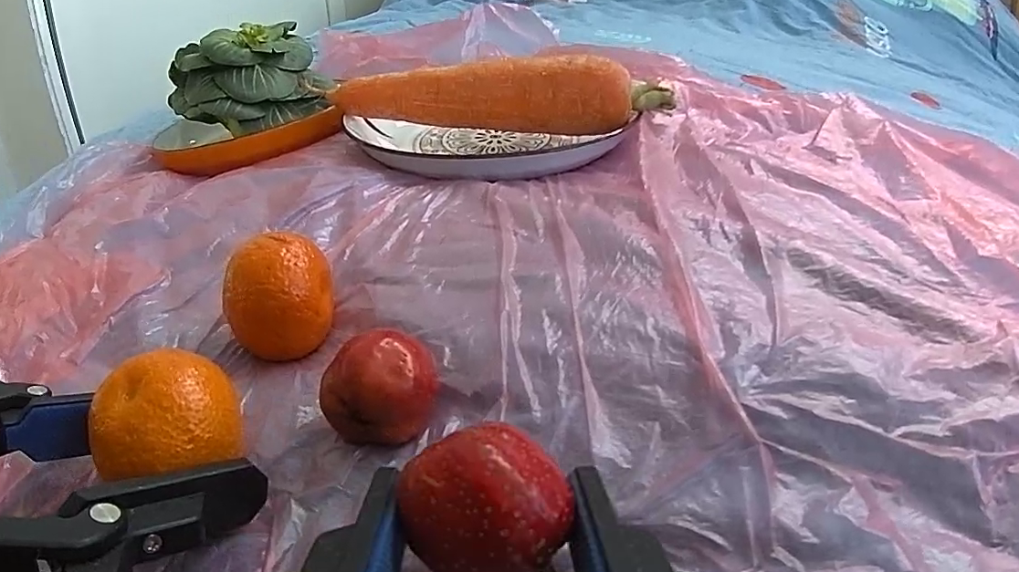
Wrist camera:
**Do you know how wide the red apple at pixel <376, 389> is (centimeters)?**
about 3 centimeters

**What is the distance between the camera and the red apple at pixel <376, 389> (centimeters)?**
about 14 centimeters

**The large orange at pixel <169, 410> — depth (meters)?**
about 0.12 meters

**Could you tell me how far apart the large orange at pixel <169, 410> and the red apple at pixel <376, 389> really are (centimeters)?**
about 5 centimeters

